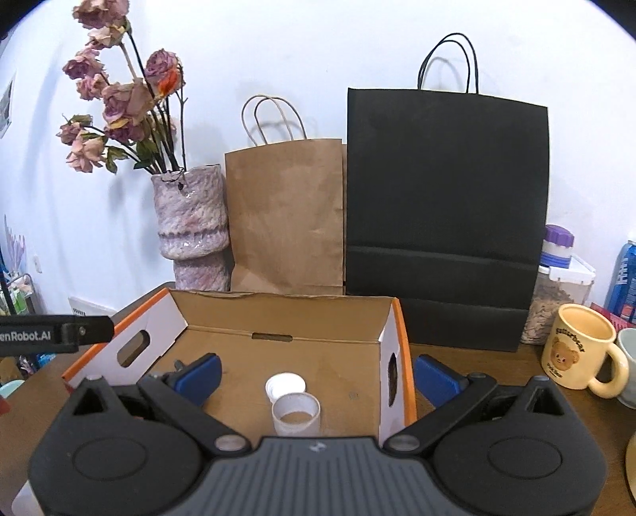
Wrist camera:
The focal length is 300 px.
Does the box located at x=278, y=298 appear deeper in the image than the point at x=527, y=393? Format: JSON -> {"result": true}
Who's farther from the camera here, the wooden table located at x=477, y=357 or the white lid located at x=285, y=386? Format: JSON -> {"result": "wooden table"}
What's the depth to the point at x=245, y=244 (inches)? Format: JSON -> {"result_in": 19.1}
